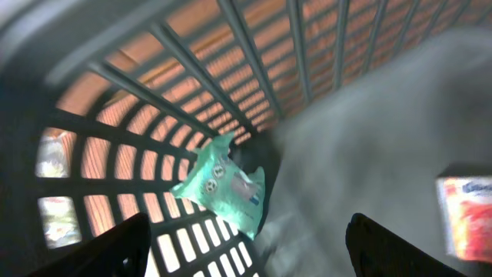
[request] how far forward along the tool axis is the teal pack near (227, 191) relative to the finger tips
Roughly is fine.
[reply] 5 inches
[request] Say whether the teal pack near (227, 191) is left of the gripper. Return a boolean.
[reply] true
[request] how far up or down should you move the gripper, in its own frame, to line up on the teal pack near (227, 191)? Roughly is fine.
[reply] down 3 inches
